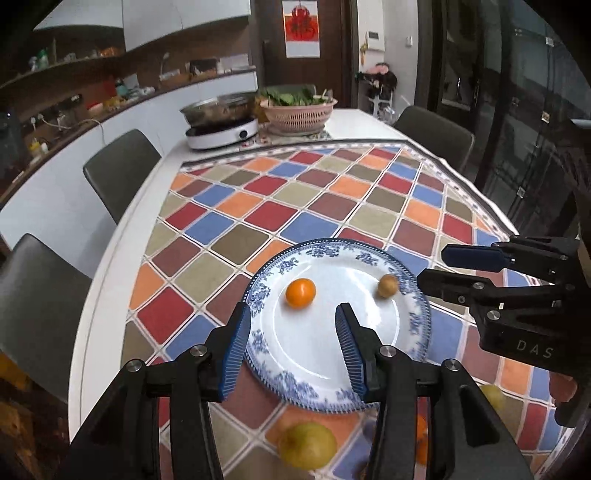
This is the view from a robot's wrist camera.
If the small tan fruit at (388, 282) were slid sideways to the nearer side edge of the photo, which edge would it reach, right or left?
1: left
2: right

2

After a pan to centre the small tan fruit at (388, 282) that stops halfway, on which side of centre does the small tan fruit at (388, 282) remain, right or left?
1: right
2: left

1

